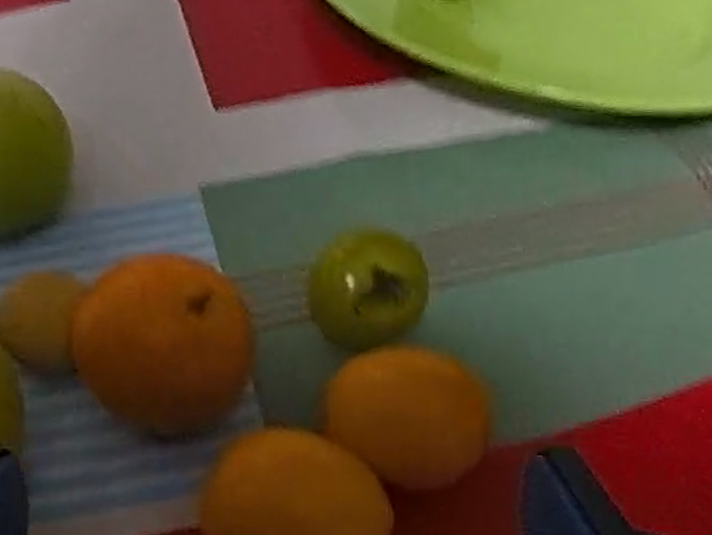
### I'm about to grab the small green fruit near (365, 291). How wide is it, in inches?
About 1 inch, judging by the image.

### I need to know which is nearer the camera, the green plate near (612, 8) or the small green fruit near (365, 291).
The nearer one is the small green fruit.

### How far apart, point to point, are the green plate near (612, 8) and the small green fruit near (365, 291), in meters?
The distance is about 0.22 meters.

